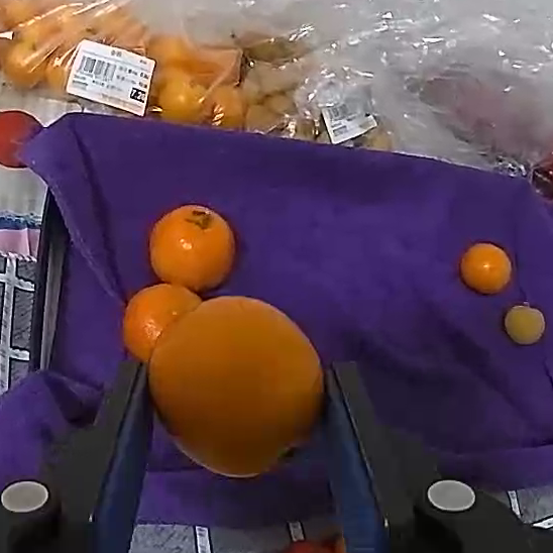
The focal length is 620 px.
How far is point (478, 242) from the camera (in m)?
0.395
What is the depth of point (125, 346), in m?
0.277
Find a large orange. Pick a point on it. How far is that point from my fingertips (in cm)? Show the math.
Where the fingertips would meet: pixel (232, 383), depth ≈ 13.1 cm
Large orange: pixel (236, 378), depth ≈ 11.1 cm
Ahead = object depth - fingertip depth = 11.1 - 13.1 = -2.0 cm
Right of the fingertips ≈ 0.1 cm
Down from the fingertips ≈ -0.6 cm
Straight-line distance = √(ahead² + right² + down²) = √((-2.0)² + 0.1² + (-0.6)²) = 2.1 cm
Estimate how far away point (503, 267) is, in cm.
35.9
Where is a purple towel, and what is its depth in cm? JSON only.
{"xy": [354, 242], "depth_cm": 37.2}
